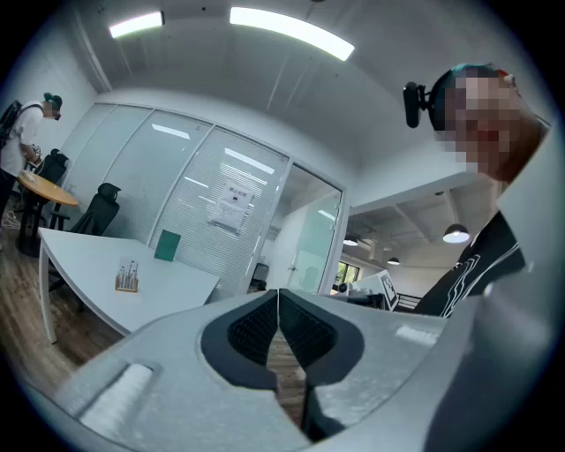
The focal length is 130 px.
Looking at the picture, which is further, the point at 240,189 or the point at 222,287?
the point at 240,189

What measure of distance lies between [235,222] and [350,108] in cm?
262.0

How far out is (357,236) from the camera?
414.8 cm

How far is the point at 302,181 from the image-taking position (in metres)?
1.80

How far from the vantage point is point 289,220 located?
1733 mm

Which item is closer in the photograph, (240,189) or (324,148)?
(240,189)

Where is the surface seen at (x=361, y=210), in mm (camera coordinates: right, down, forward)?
(1232, -213, 1856)

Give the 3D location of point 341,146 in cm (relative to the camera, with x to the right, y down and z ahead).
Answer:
(107.4, -139.9, 206.3)

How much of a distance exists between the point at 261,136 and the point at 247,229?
128.4 centimetres

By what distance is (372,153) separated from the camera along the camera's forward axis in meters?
1.91

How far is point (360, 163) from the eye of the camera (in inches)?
82.15

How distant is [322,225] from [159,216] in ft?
6.57

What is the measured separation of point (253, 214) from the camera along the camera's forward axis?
1.44 m

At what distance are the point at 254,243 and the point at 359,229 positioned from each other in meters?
4.05

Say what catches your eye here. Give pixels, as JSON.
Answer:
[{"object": "holder", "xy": [128, 279]}]

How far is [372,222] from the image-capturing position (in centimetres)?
386.4

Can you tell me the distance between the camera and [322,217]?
1.86 metres

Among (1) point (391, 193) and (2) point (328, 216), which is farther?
(2) point (328, 216)
